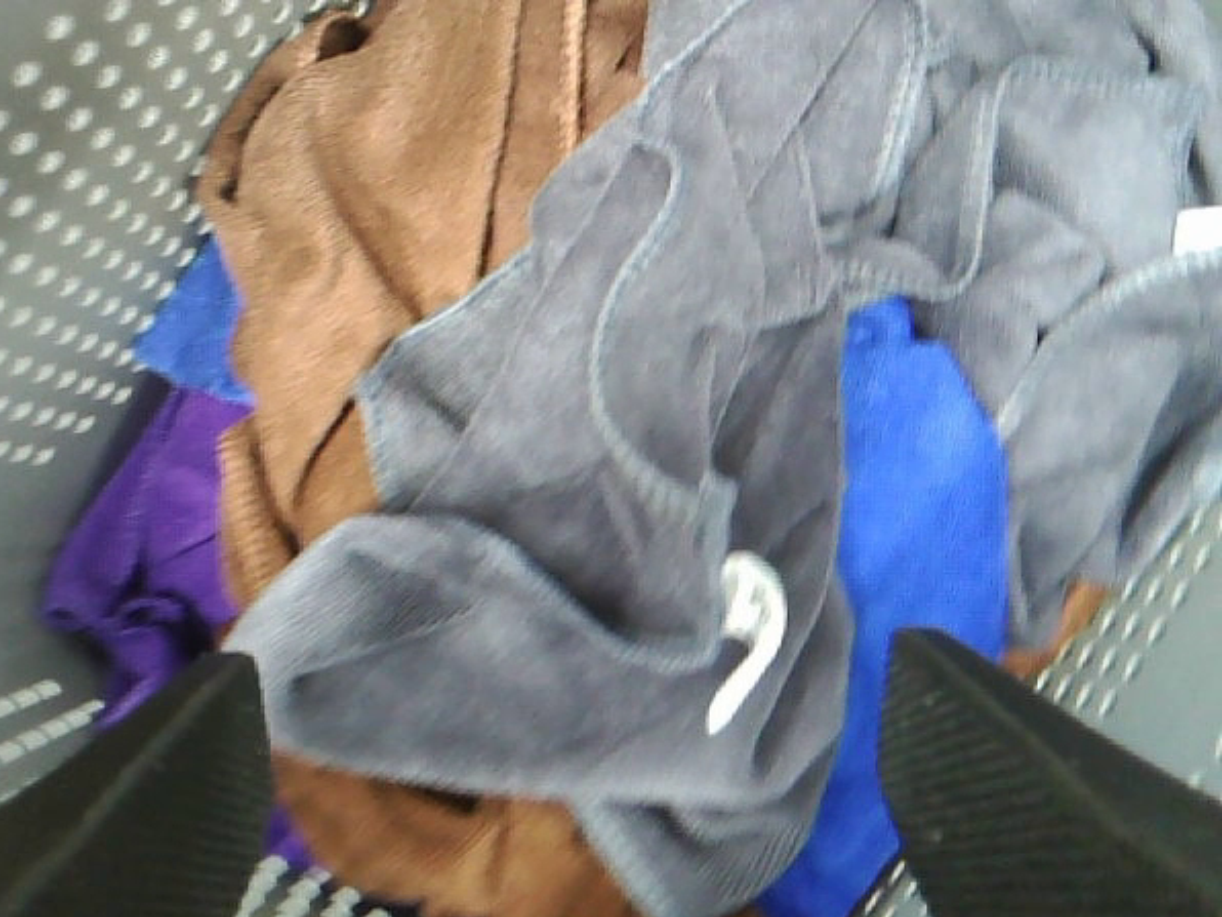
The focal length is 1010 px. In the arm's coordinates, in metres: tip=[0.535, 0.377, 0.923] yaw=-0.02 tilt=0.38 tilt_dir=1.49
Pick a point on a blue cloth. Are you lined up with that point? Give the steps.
Blue cloth: pixel (923, 524)
Going straight down, the gripper lands at: (539, 595)
Error right in the image ≈ 0.096 m
Error up in the image ≈ 0.016 m
Image right, in the arm's axes = (cos(yaw), sin(yaw)) = (cos(-0.02), sin(-0.02)) = (1.000, -0.020)
Image up, in the arm's axes = (-sin(yaw), cos(yaw)) = (0.020, 1.000)
Move = error right × image right + error up × image up = 0.096 × (1.000, -0.020) + 0.016 × (0.020, 1.000) = (0.096, 0.014) m
Goal = tip + move = (0.535, 0.377) + (0.096, 0.014) = (0.631, 0.391) m
Distance to move = √(0.096² + 0.014²) = 0.097 m
Lined up (within 0.02 m)? 0.097 ≥ 0.02, so no
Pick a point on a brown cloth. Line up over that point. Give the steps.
Brown cloth: pixel (386, 152)
Going straight down, the gripper lands at: (539, 595)
Error right in the image ≈ -0.039 m
Error up in the image ≈ 0.105 m
Image right, in the arm's axes = (cos(yaw), sin(yaw)) = (cos(-0.02), sin(-0.02)) = (1.000, -0.020)
Image up, in the arm's axes = (-sin(yaw), cos(yaw)) = (0.020, 1.000)
Move = error right × image right + error up × image up = -0.039 × (1.000, -0.020) + 0.105 × (0.020, 1.000) = (-0.037, 0.106) m
Goal = tip + move = (0.535, 0.377) + (-0.037, 0.106) = (0.498, 0.483) m
Distance to move = √((-0.037)² + 0.106²) = 0.112 m
Lined up before the move (within 0.02 m)? 0.112 ≥ 0.02, so no
